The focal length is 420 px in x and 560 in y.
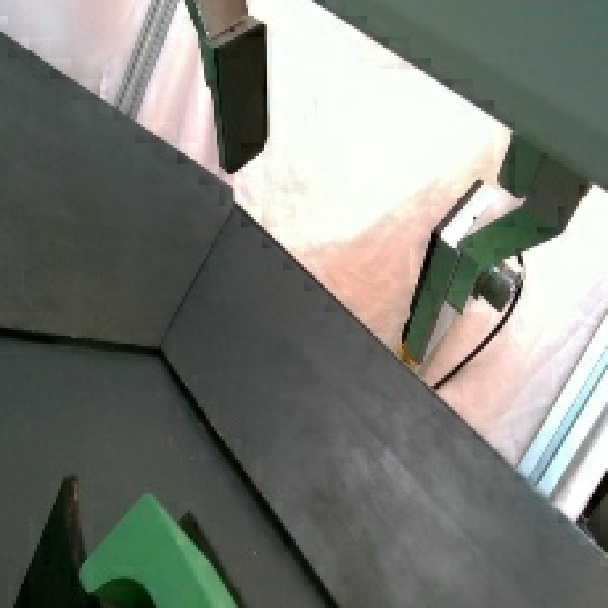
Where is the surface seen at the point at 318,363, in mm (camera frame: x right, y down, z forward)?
(17, 52, 478)

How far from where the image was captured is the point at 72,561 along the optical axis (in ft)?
0.569

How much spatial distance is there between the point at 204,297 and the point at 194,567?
38.7cm

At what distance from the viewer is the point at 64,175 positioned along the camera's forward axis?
1.338ft

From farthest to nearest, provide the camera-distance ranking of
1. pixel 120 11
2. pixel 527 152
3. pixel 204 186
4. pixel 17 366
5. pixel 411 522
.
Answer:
1. pixel 120 11
2. pixel 204 186
3. pixel 411 522
4. pixel 17 366
5. pixel 527 152

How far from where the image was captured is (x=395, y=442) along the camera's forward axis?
42.6cm

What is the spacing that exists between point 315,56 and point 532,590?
65.8 centimetres

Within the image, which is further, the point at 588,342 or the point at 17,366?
the point at 588,342

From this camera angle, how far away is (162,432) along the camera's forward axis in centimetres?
38.9

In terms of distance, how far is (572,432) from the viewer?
0.443 m

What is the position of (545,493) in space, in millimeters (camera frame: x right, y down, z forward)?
(261, 153, 445)

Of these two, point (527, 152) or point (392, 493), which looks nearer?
point (527, 152)

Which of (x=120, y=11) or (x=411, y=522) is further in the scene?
(x=120, y=11)

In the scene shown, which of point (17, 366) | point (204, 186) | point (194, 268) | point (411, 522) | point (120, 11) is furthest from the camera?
point (120, 11)

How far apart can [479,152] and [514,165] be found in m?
0.514

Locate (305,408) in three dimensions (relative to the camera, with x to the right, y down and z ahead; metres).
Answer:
(0.001, 0.084, 0.445)

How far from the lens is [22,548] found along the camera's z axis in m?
0.231

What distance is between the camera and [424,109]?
60.6 centimetres

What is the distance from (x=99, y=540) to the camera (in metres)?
0.264

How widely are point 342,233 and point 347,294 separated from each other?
0.071 metres

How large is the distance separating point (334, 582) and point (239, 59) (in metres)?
0.328

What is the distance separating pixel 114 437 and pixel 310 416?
192 mm

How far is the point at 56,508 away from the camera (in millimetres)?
183
